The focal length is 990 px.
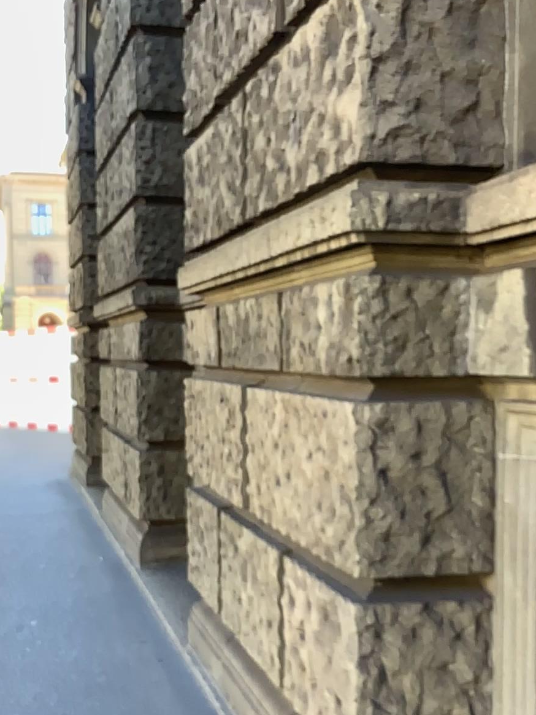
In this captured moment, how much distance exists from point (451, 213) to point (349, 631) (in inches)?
41.9

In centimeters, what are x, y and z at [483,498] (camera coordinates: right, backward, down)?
(54, -250, 36)

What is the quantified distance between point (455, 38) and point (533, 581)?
1.32 m

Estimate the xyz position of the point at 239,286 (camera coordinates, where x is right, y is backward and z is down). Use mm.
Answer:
(-98, -3477, -243)

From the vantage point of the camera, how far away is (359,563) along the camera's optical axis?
7.95ft

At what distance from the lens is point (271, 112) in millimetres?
3091

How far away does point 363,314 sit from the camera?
7.96 feet

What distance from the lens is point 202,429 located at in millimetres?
4179

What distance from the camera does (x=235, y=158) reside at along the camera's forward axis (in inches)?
138

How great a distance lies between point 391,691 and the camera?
2.46m

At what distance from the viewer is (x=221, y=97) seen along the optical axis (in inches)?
147

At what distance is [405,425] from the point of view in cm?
247

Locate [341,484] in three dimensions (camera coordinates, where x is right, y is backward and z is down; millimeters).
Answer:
(187, -2525, 325)

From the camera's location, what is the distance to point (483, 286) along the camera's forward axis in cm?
243
